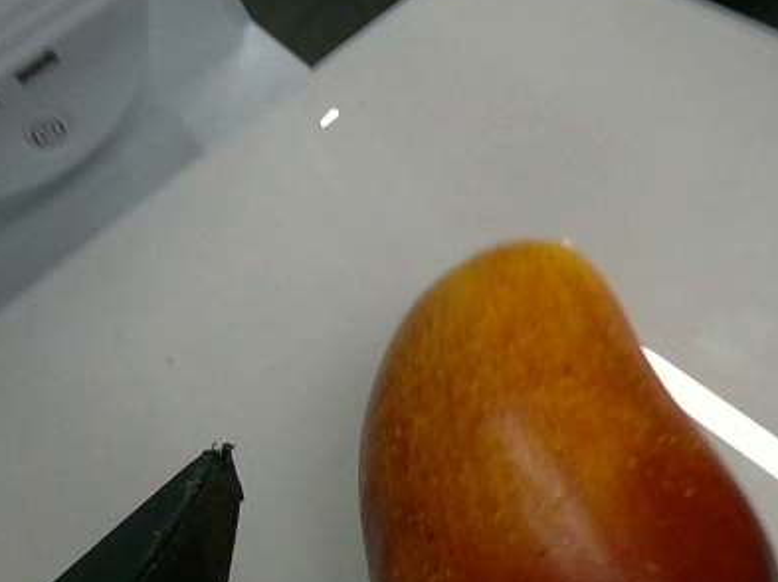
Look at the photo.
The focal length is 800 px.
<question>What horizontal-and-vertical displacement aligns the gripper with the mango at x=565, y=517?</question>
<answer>Right: 0.3 centimetres and down: 1.4 centimetres</answer>
